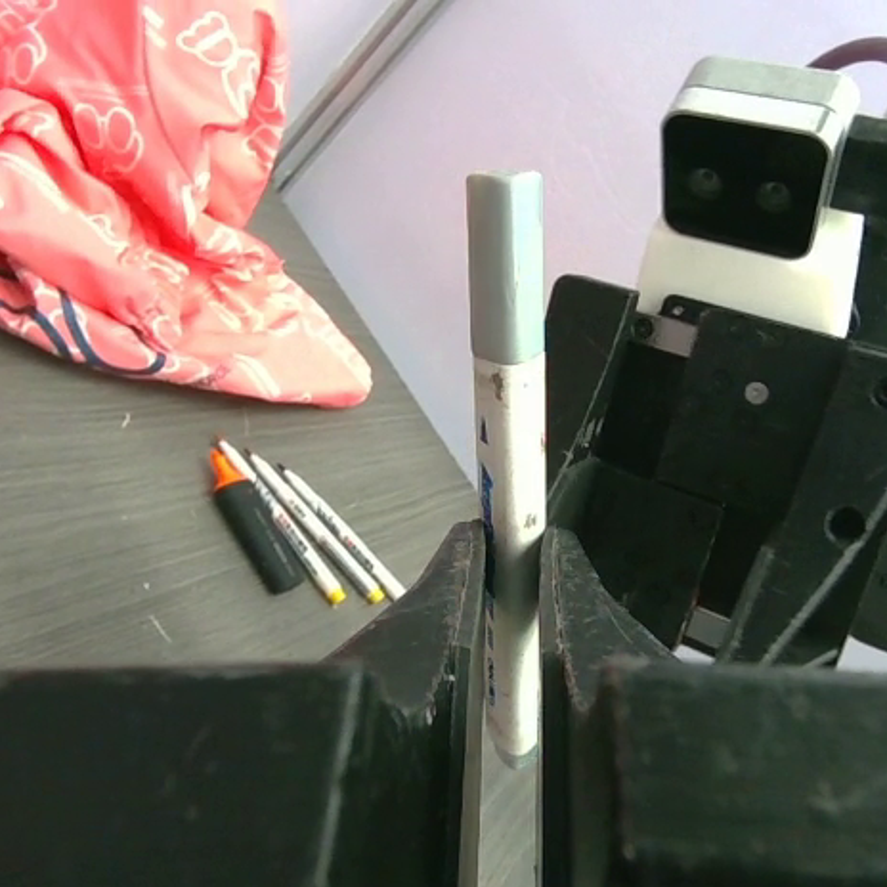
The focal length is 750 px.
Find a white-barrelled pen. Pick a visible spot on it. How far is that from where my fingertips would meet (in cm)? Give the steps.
Where the fingertips would meet: pixel (506, 547), depth ≈ 14.9 cm
White-barrelled pen: pixel (501, 199), depth ≈ 11.4 cm
Ahead = object depth - fingertip depth = 11.4 - 14.9 = -3.5 cm
Right of the fingertips ≈ 0.0 cm
Down from the fingertips ≈ -5.7 cm
Total distance = √(ahead² + right² + down²) = √((-3.5)² + 0.0² + (-5.7)²) = 6.7 cm
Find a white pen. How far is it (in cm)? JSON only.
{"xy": [272, 478], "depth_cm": 49.5}
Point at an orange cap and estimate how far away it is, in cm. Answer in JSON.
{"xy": [224, 473], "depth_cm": 45.9}
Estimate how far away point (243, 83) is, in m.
0.47
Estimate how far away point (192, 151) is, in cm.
45.6
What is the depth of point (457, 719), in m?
0.09
